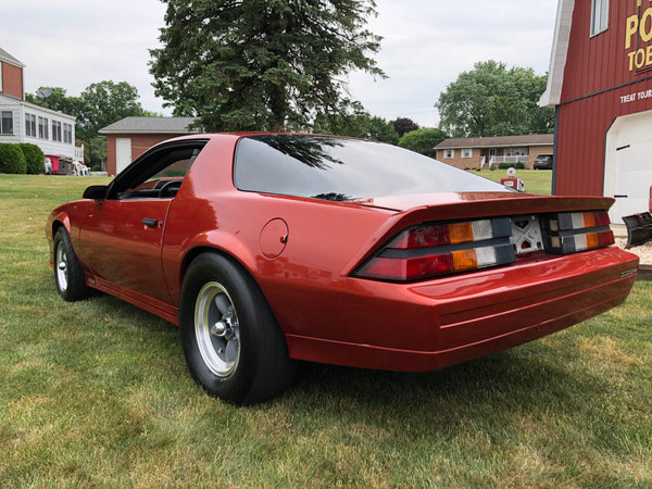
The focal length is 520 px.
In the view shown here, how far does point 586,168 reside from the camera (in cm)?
1084

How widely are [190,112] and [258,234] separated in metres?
45.1

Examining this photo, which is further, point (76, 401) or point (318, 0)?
point (318, 0)

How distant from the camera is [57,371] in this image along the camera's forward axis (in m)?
2.76

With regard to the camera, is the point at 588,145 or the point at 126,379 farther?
the point at 588,145

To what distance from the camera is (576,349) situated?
3170 millimetres

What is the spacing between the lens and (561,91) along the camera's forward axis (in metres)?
11.6

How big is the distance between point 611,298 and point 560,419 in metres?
0.71

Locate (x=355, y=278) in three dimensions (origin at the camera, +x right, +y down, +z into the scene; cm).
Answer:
(11, 12, 189)

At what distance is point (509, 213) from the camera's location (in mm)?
2158

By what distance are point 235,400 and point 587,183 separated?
34.3 feet

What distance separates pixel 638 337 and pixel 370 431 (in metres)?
2.22

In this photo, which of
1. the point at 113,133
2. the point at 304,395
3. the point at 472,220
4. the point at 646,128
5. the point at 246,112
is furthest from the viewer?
the point at 113,133

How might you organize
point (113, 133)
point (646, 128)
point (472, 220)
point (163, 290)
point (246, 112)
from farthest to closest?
point (113, 133)
point (246, 112)
point (646, 128)
point (163, 290)
point (472, 220)

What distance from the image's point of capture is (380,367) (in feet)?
6.47

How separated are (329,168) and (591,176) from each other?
9.81 metres

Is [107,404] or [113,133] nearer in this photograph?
[107,404]

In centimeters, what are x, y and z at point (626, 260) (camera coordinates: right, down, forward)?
(153, 8, 265)

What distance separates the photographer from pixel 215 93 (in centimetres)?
1627

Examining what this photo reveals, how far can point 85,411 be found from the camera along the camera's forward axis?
7.55ft

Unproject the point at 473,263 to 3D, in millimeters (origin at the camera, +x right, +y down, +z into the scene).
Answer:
(568, 73, 2010)

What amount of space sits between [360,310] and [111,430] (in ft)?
3.78

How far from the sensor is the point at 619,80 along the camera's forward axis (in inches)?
384
